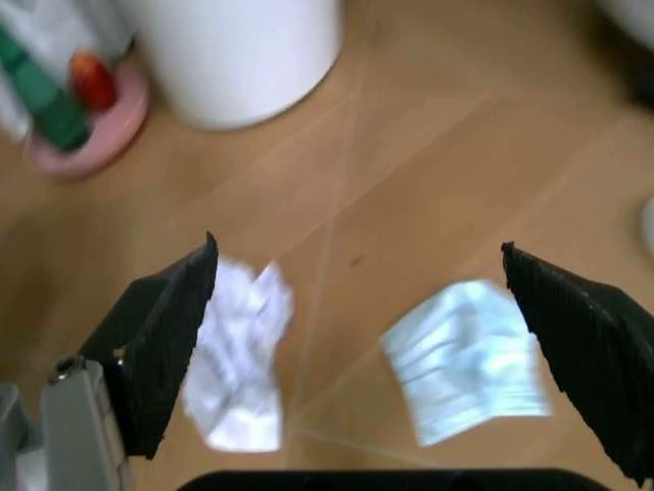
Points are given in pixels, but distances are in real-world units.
Between the spot at <398, 415> and the spot at <164, 41>, the distance is 0.481 m.
The real-world distance between the spot at <278, 136> and the spot at <341, 362> is approximately 0.296 m.
Relative to the camera, the spot at <299, 101> sits at a depth of 0.550 m.
The spot at <423, 437> and the spot at <491, 403> sit about 0.067 m from each other.
Relative to the camera, the spot at <341, 362> sits at a depth of 0.349 m.
The camera is separated from the spot at <164, 41> by 0.470 m.
From where the picture was taken, the spot at <423, 437> is about 0.306 m away.
The distance between the camera and the spot at <398, 415> comes out to 0.318 m.
